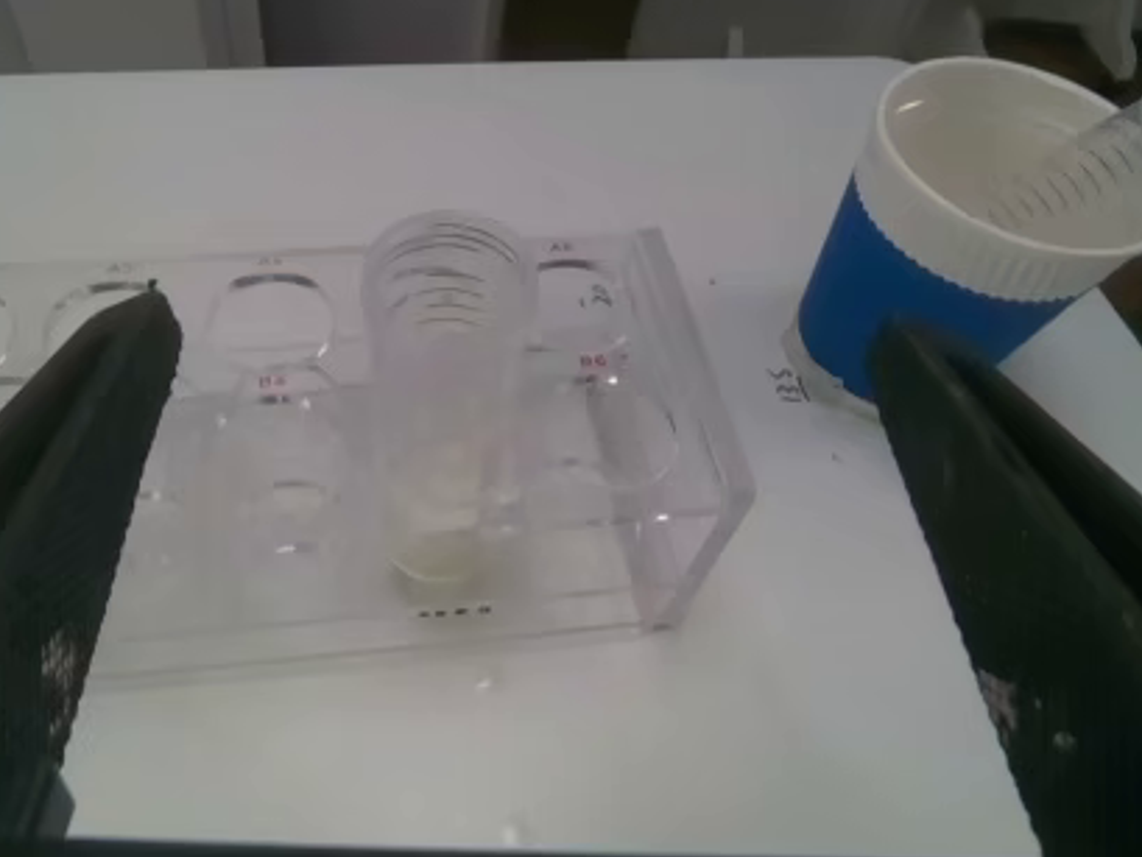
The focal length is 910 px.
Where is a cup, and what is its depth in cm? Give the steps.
Pixel: (920, 263)
Edges: (872, 130), (1026, 336)
Apparent span = √((1026 − 872)² + (336 − 130)²) = 257 px
Physical span ≈ 6.9 cm
Depth = focal length × physical span ÷ apparent span = 910 × 6.9 ÷ 257 = 24.4 cm
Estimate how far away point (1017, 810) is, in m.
0.22
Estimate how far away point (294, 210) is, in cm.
32.1
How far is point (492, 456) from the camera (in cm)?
20.1
